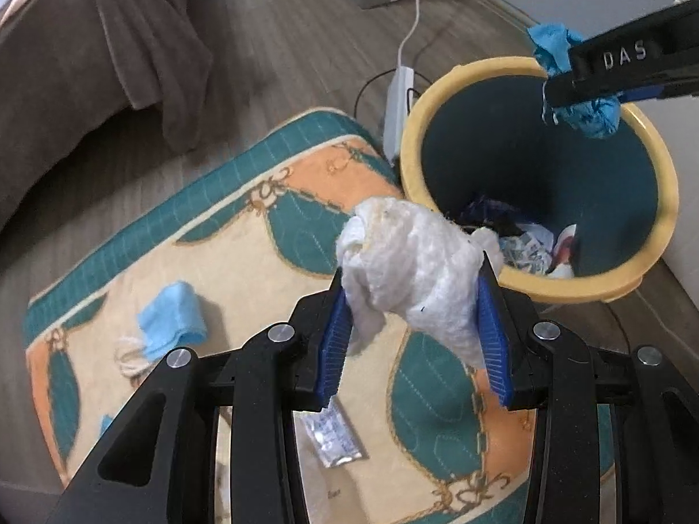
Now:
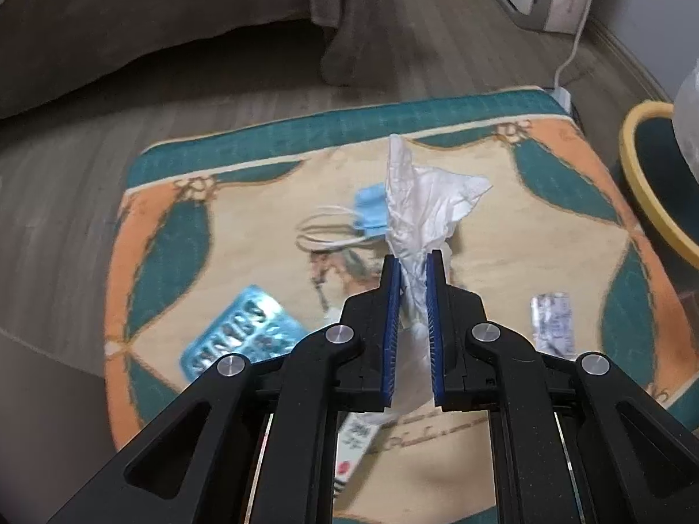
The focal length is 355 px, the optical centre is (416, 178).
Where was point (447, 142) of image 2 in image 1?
[205, 232]
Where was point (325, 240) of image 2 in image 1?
[134, 366]
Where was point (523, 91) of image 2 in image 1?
[287, 126]
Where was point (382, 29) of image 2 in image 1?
[222, 70]
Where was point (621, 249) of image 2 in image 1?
hidden
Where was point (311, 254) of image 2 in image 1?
[130, 379]
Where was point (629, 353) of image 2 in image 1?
[436, 441]
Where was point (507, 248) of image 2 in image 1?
hidden
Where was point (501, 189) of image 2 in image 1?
[260, 270]
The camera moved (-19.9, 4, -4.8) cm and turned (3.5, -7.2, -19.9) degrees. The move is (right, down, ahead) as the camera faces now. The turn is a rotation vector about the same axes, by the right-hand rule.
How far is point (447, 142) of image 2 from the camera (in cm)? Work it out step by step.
In image 1: (205, 232)
Lens distortion: too large to triangulate
Depth ≈ 35.0 cm
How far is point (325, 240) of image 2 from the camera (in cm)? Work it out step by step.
In image 1: (134, 366)
Lens distortion: too large to triangulate
Depth ≈ 28.1 cm
